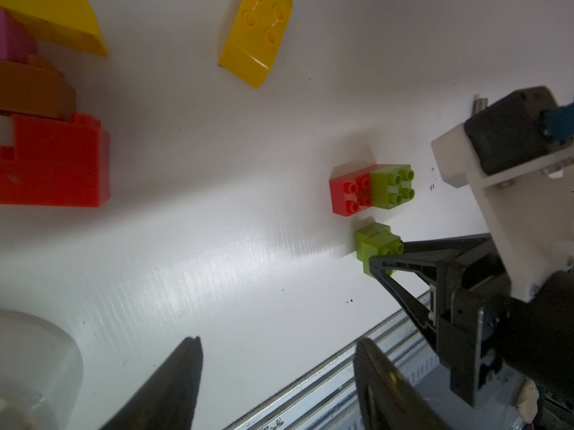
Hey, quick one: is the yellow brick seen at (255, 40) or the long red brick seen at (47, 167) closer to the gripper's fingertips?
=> the long red brick
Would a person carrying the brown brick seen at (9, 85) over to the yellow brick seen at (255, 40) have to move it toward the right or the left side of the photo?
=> right
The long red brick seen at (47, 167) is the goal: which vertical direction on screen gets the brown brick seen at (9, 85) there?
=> down
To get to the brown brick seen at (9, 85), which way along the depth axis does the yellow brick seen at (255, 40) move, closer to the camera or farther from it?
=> closer
